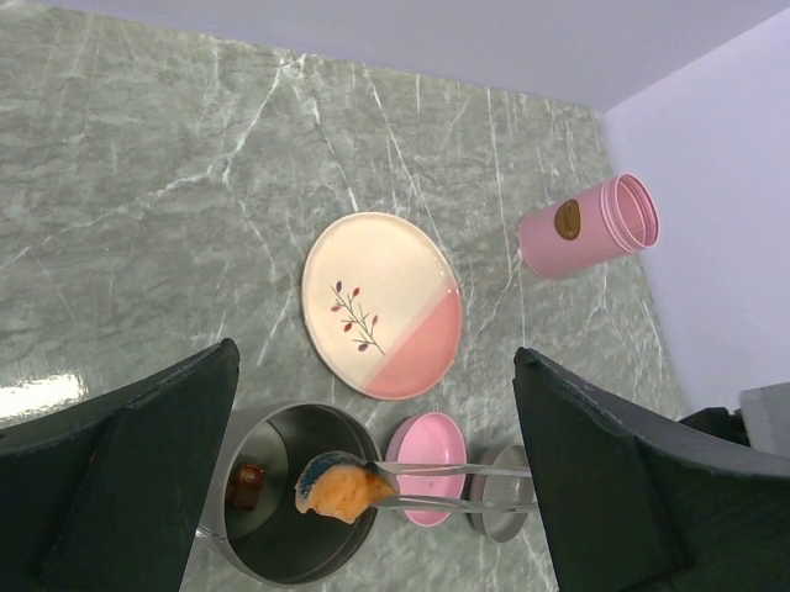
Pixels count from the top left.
Say how far the tool tip is from the plate @ (379, 286). (Unit: millimetres) Tell me briefly.
roughly 386 millimetres
